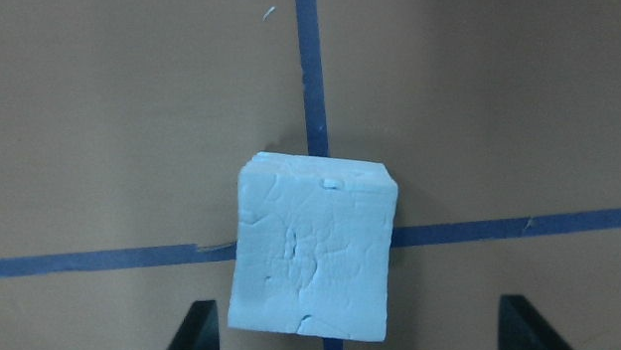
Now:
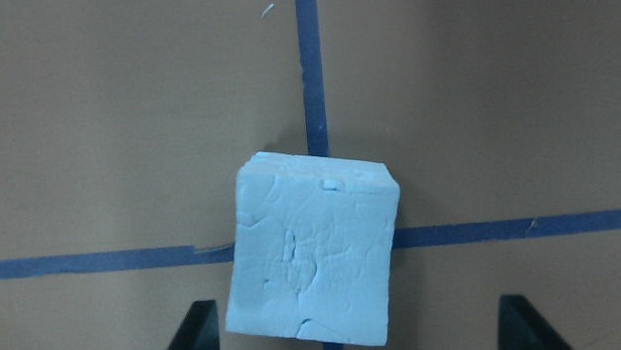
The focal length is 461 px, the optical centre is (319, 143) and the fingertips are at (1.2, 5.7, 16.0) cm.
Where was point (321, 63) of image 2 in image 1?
[321, 65]
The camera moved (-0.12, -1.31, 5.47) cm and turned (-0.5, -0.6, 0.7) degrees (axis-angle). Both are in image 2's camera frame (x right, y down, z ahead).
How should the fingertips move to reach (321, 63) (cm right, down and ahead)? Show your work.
Match in image 1: (321, 65)
Lens distortion: small
With the camera's turn undone = (321, 65) rotated by (0.5, 0.6, -0.7) degrees = (325, 61)
Parallax in x = 325 - 321 = 4 px, too small to triangulate
Estimated depth ~ 18.7 cm
Right of the camera = (x - centre x) * depth / focal length = (321 - 319) * 18.7 / 461 = 0.1 cm
Down from the camera = (y - centre y) * depth / focal length = (63 - 143) * 18.7 / 461 = -3.2 cm
Offset = (right, down, depth) - fingertips = (0.1, -3.2, 18.7) - (1.2, 5.7, 16.0) = (-1.1, -8.9, 2.7) cm
Would closing now pinch that exact spot? no
